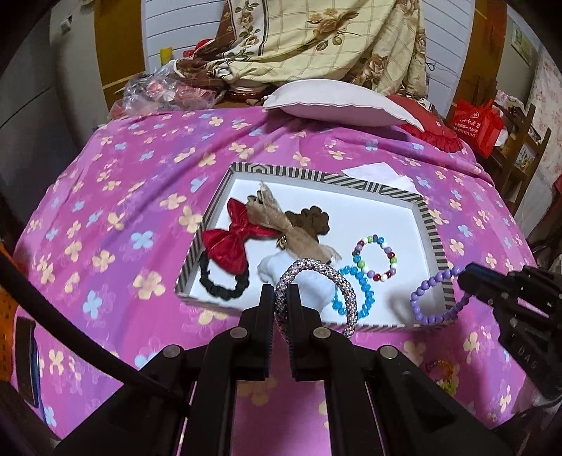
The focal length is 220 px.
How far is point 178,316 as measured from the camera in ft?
0.698

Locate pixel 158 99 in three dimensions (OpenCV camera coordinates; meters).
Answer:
(-0.479, -0.528, 0.615)

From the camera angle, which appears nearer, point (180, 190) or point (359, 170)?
point (180, 190)

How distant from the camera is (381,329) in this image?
19.7 cm

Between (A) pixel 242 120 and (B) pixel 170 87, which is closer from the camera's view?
(A) pixel 242 120

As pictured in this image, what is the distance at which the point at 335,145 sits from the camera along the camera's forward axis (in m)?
0.455

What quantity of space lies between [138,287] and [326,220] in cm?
25.8

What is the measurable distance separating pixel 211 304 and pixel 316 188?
24.3 cm

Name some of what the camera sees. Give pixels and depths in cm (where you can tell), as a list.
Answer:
- pale cushion [337, 105]: 40.7 cm
- red bow [232, 242]: 24.6 cm
- purple bead bracelet [433, 298]
- braided silver-pink bangle [318, 291]
- striped-rim box [429, 231]: 28.3 cm

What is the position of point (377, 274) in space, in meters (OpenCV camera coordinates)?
(0.121, 0.050, 0.251)

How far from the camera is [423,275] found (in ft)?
0.854

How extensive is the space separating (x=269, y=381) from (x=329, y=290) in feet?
0.365

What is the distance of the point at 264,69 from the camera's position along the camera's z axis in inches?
24.44

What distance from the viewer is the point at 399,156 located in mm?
470

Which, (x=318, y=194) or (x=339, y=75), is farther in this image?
(x=339, y=75)

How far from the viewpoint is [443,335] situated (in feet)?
0.675

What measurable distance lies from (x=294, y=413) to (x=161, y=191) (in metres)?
0.370

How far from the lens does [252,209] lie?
24.9cm
